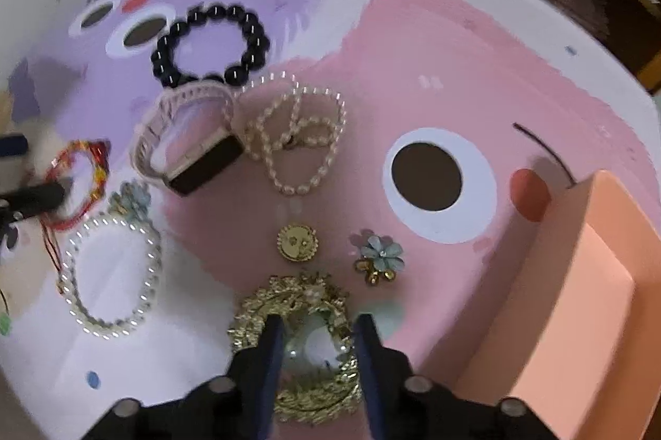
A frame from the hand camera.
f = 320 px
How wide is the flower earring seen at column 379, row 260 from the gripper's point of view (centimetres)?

Best guess: 2.2 cm.

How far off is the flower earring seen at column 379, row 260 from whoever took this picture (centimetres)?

That's 14.9 cm.

